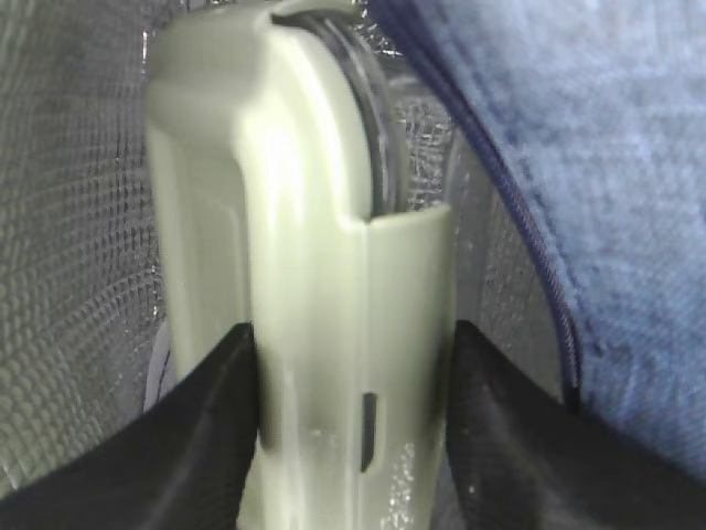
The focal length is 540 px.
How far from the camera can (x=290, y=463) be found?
0.351 feet

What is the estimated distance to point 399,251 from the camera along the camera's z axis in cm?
8.9

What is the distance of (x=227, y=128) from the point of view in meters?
0.099

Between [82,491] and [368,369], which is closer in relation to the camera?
[82,491]

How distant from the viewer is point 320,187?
87 mm

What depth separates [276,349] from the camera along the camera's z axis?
100 millimetres

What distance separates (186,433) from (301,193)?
4.0 cm

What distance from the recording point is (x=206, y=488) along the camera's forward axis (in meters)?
0.083

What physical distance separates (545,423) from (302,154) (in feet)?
0.180

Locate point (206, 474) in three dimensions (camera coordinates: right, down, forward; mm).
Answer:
(-23, 35, 83)

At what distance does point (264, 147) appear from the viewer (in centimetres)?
9.0

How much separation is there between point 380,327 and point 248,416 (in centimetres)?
3.6

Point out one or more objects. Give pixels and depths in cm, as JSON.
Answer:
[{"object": "lunch box", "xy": [297, 277], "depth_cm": 9.3}]

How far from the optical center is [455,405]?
0.113 m

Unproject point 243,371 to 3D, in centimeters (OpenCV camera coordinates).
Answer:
(-2.1, 2.4, 10.3)

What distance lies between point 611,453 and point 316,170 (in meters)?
0.058

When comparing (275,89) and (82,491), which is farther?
(275,89)
